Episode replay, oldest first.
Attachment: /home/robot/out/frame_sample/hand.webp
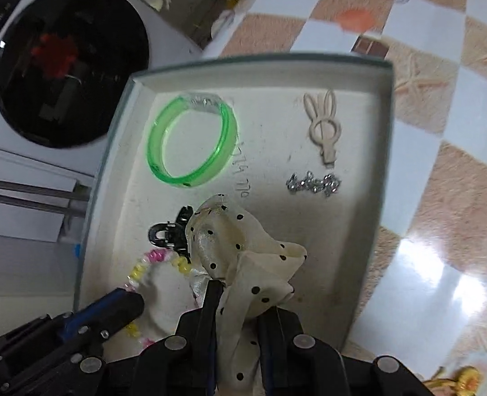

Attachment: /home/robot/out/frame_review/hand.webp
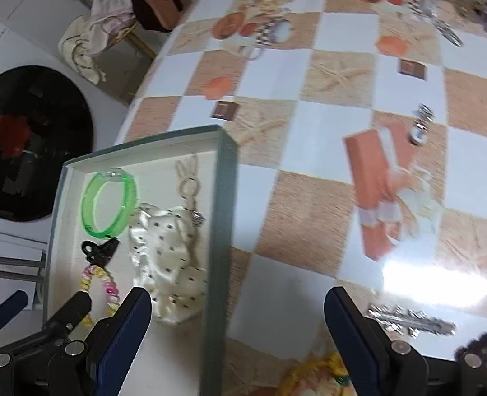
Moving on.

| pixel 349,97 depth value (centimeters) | 21 |
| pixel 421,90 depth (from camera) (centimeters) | 19 |
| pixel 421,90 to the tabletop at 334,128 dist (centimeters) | 9 |
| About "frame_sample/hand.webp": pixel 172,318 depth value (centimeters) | 18 |
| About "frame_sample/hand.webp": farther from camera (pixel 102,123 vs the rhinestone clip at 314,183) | pixel 102,123 |
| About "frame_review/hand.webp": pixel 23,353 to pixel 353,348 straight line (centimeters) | 18 |
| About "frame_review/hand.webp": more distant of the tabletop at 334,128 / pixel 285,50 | pixel 285,50 |
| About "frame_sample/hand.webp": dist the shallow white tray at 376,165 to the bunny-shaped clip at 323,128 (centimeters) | 4 |
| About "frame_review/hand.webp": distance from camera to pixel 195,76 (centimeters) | 28 |
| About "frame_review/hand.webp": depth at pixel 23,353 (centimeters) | 11 |
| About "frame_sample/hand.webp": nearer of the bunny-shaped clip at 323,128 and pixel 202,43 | bunny-shaped clip at 323,128 |
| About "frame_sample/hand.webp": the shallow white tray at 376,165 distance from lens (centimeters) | 15 |
